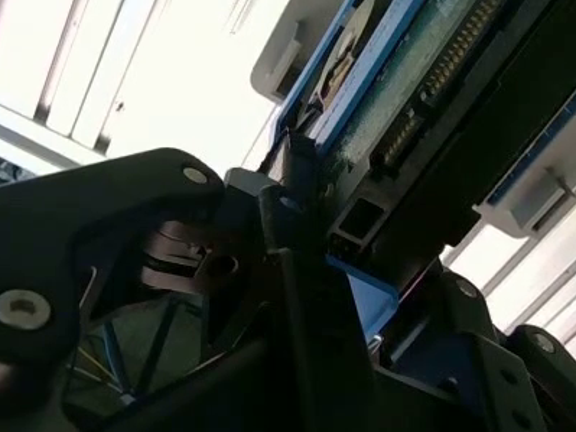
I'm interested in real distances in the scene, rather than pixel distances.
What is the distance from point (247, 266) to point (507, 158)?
0.056 m

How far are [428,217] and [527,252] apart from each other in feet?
1.002

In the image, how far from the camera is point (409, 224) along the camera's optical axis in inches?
4.68

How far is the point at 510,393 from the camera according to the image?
0.302 feet

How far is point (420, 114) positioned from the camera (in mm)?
110

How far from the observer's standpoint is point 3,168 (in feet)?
4.298

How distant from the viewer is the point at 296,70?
12.64 inches

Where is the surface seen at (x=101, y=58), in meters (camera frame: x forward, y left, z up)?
(0.343, 0.110, 0.093)

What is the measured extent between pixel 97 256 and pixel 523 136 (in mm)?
80

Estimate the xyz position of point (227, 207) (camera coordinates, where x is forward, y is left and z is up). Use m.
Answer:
(0.119, 0.012, 0.002)

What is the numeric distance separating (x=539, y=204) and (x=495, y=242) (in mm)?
55

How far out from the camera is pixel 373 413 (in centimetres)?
7.6

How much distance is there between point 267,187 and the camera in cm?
12.5

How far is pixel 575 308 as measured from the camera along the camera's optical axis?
410 millimetres

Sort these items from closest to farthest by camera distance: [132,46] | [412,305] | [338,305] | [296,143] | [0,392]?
[0,392] < [338,305] < [412,305] < [296,143] < [132,46]

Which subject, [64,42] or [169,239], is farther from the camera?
[64,42]

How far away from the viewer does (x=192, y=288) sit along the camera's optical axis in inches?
4.48

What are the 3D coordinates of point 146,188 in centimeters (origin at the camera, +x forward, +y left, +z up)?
(10.3, 2.5, 0.5)

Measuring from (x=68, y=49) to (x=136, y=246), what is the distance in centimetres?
27.6

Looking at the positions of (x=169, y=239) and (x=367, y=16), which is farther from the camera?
(x=367, y=16)

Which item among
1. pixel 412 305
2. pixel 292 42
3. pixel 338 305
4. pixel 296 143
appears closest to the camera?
pixel 338 305

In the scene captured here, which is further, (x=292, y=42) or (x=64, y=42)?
(x=64, y=42)
